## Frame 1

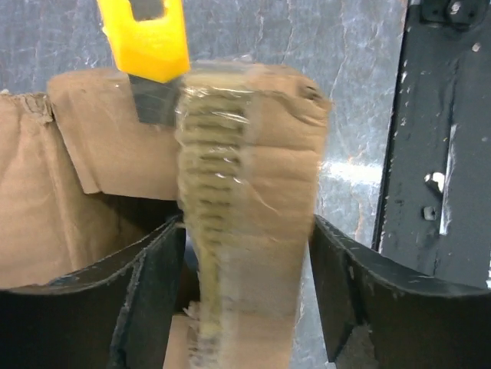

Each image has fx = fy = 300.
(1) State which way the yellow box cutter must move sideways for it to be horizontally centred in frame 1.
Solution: right
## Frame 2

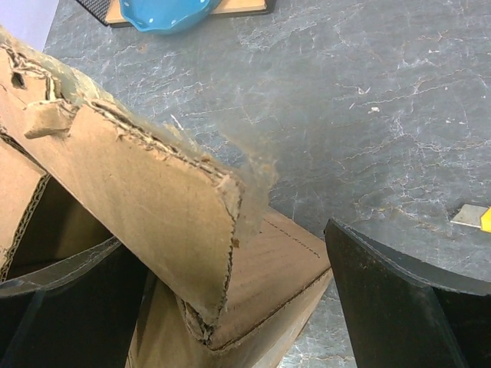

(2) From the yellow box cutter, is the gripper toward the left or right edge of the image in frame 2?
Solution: left
